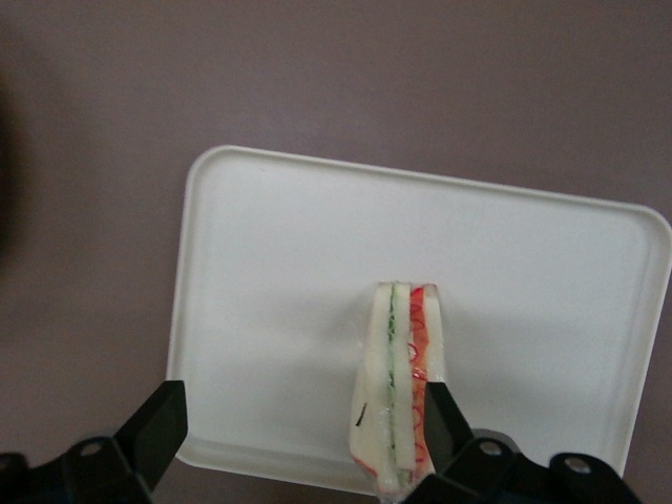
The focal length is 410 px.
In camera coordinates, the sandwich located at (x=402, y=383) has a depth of 29.2 cm.
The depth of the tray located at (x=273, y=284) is 33.4 cm.
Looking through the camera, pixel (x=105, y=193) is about 33.4 cm away.
